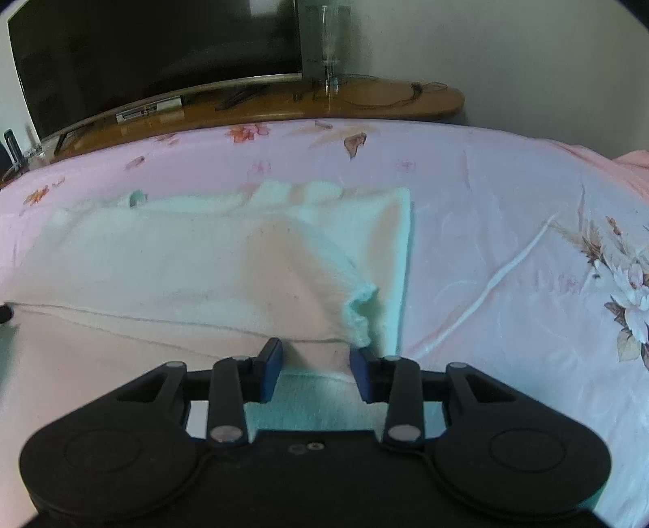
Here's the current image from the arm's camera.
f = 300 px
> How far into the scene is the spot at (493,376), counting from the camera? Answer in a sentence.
In this image, the depth of the spot at (493,376) is roughly 147 millimeters.
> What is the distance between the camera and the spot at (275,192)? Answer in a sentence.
Relative to the camera, the spot at (275,192) sits at a depth of 265 millimeters.
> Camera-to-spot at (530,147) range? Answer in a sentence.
The distance from the camera to the spot at (530,147) is 349 millimeters.
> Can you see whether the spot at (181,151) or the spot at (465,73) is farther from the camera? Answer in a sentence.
Of the two, the spot at (181,151) and the spot at (465,73), the farther is the spot at (465,73).
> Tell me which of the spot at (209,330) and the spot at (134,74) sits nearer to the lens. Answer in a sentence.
Looking at the spot at (209,330) and the spot at (134,74), what sits nearer the lens is the spot at (209,330).
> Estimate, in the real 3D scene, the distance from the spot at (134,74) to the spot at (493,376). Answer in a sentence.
As the crow flies, the spot at (134,74) to the spot at (493,376) is 1123 millimeters.
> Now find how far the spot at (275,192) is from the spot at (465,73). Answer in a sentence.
A string stretched from the spot at (465,73) to the spot at (275,192) would measure 1010 millimeters.
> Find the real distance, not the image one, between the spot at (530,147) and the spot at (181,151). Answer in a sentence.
A straight line from the spot at (530,147) to the spot at (181,151) would be 516 millimeters long.
